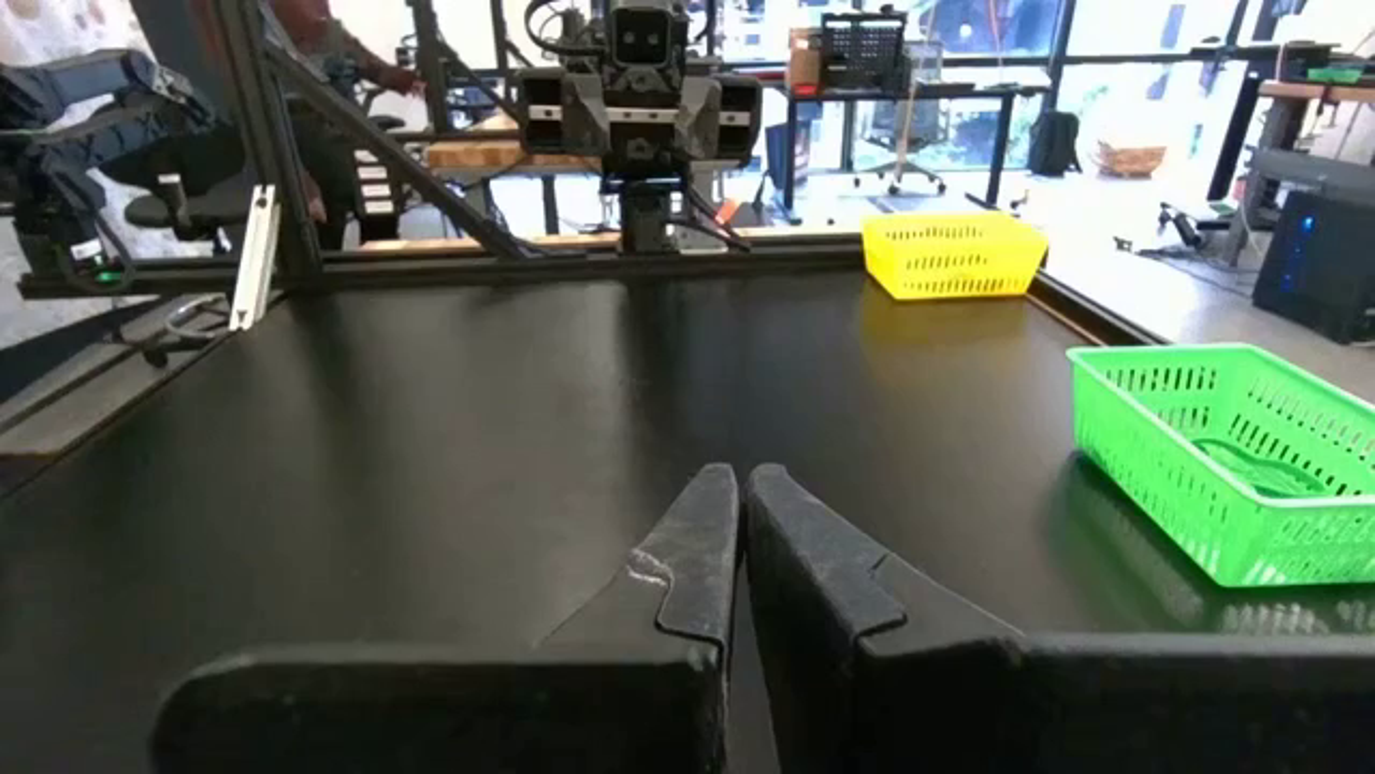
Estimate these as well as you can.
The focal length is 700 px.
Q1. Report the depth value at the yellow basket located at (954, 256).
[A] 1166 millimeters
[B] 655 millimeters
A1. [B] 655 millimeters

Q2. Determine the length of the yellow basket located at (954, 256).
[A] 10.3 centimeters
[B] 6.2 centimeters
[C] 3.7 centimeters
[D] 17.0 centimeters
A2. [D] 17.0 centimeters

